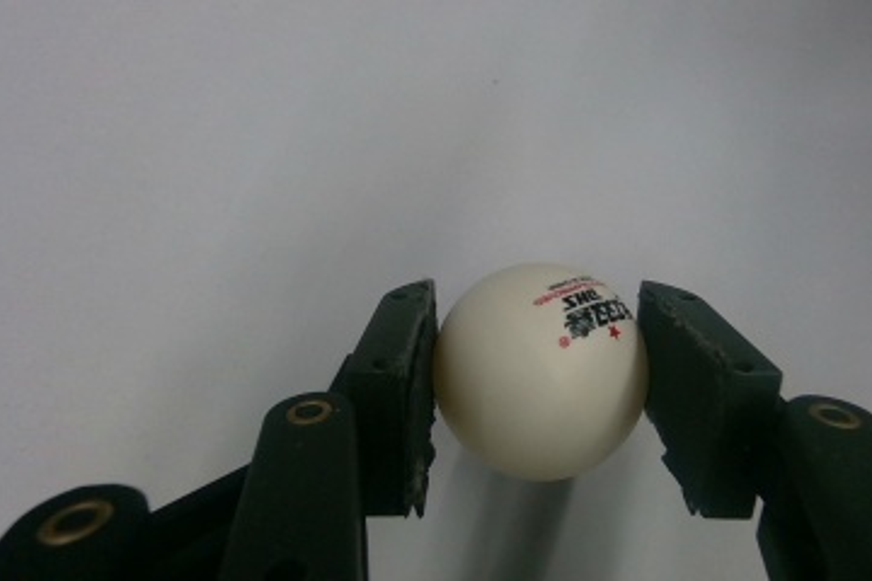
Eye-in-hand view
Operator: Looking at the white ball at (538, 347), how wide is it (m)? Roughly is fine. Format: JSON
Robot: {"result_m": 0.03}
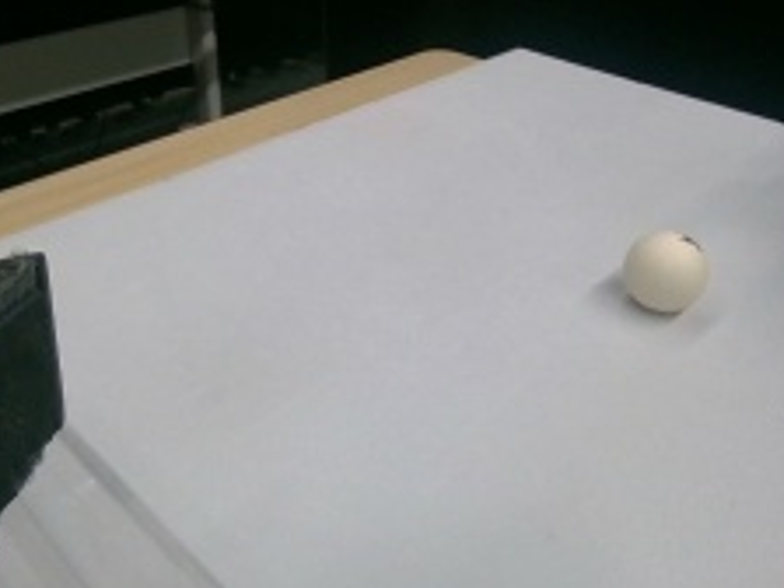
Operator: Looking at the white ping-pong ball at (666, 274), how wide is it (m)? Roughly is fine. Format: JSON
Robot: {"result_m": 0.04}
